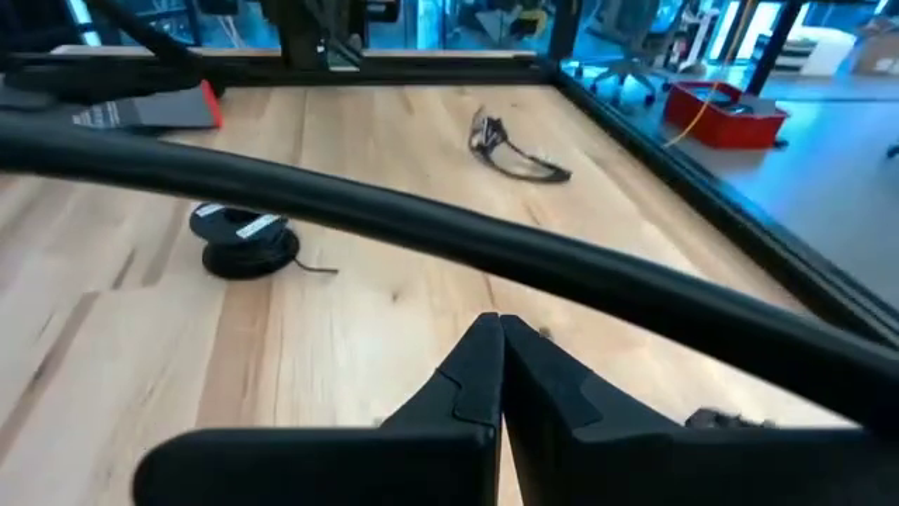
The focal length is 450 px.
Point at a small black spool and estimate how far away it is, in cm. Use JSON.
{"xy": [250, 250], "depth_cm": 30.3}
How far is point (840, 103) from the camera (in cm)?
315.9
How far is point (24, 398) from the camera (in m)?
0.228
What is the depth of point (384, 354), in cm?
26.7
